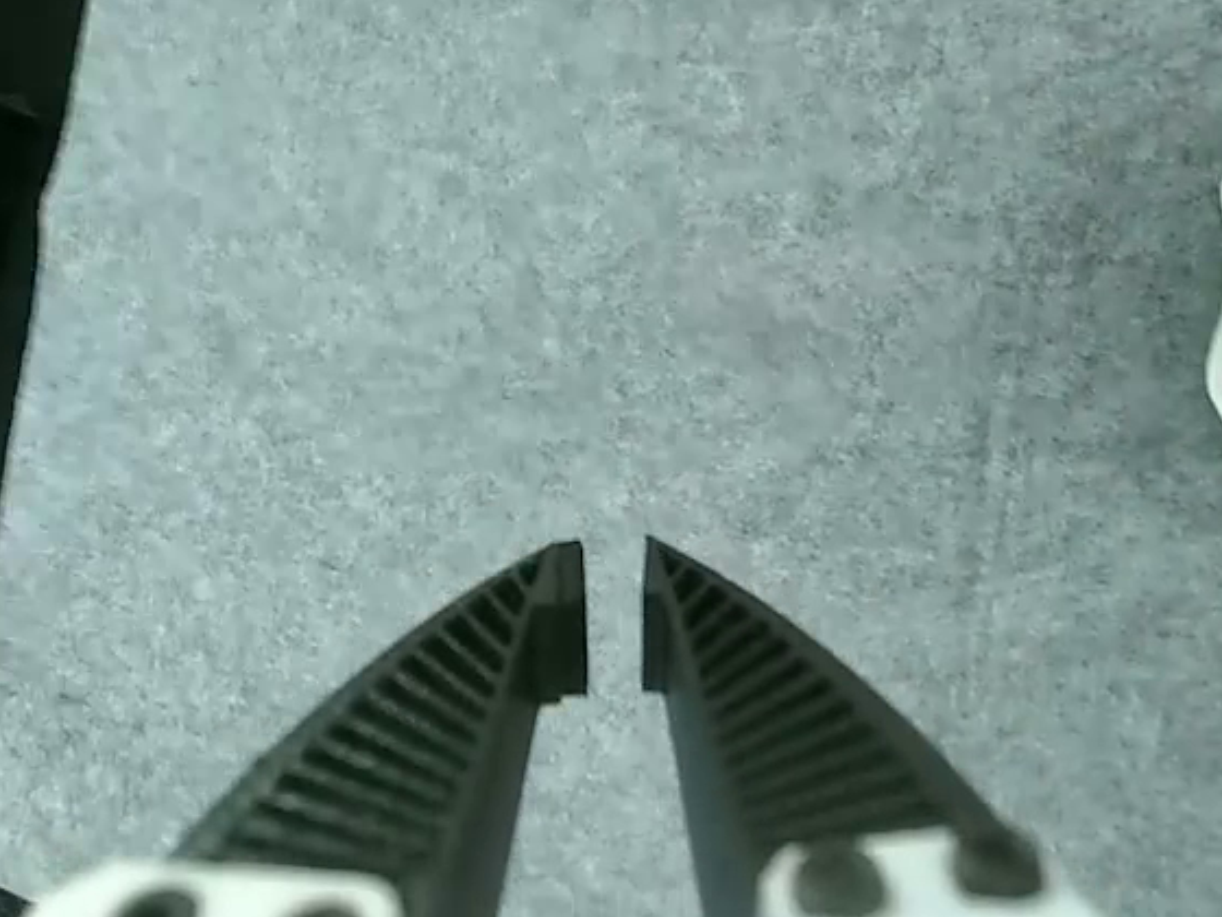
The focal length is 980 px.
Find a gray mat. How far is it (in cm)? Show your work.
Location: (598, 206)
Opposite edges: (20, 401), (1205, 401)
Size in the image = 1205 - 20 = 1185 px
Real size ≈ 42.5 cm
Distance = focal length × real size / size in the image = 980 × 42.5 / 1185 = 35.1 cm
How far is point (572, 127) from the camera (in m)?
0.330
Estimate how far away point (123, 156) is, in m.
0.394
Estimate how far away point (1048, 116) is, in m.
0.279
